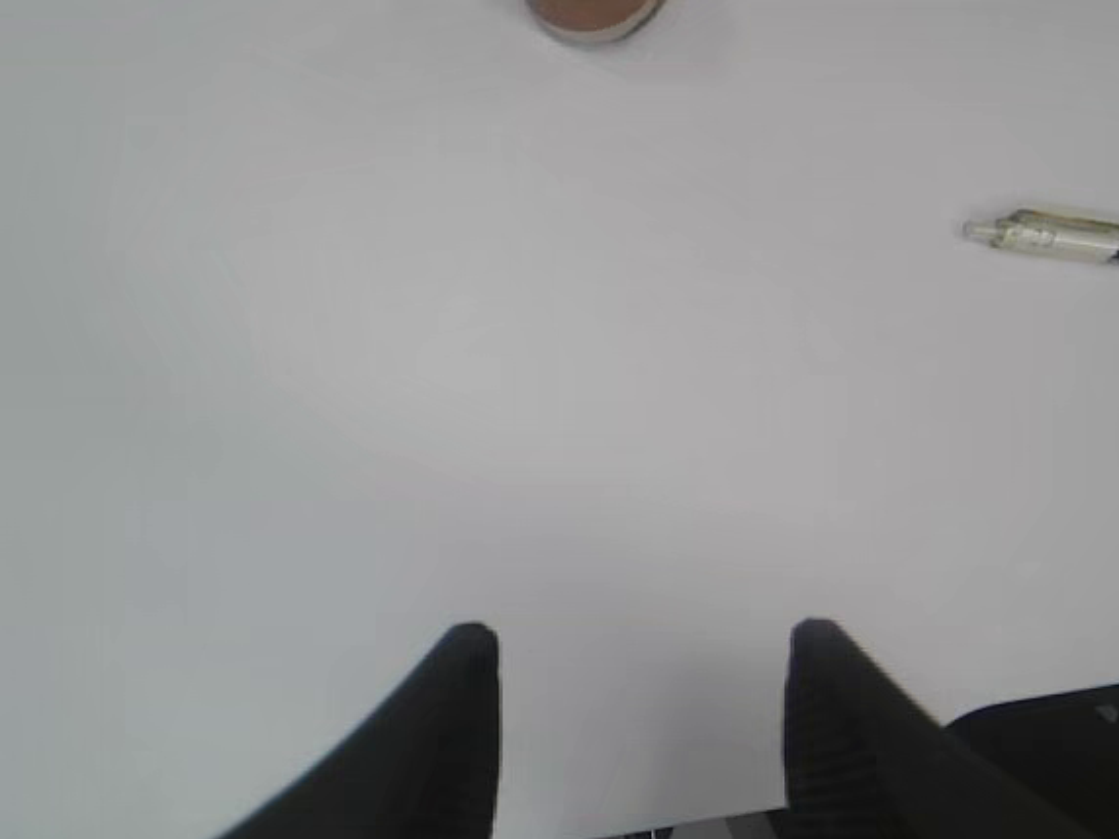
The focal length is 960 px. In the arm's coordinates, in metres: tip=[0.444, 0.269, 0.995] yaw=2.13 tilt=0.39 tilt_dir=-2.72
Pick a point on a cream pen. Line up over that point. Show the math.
Cream pen: at (1116, 247)
Going straight down, the gripper lands at: (602, 539)
Error right in the image: about 0.186 m
Error up in the image: about 0.107 m
Image right, in the arm's axes = (cos(yaw), sin(yaw)) = (cos(2.13), sin(2.13)) = (-0.531, 0.848)
Image up, in the arm's axes = (-sin(yaw), cos(yaw)) = (-0.848, -0.531)
Move = error right * image right + error up * image up = 0.186 * (-0.531, 0.848) + 0.107 * (-0.848, -0.531) = (-0.190, 0.101) m
New position = tip + move = (0.444, 0.269) + (-0.190, 0.101) = (0.254, 0.370) m
Distance to move = sqrt((-0.190)^2 + 0.101^2) = 0.215 m
Lined up to begin with (within 0.02 m)? 0.215 >= 0.02, so no
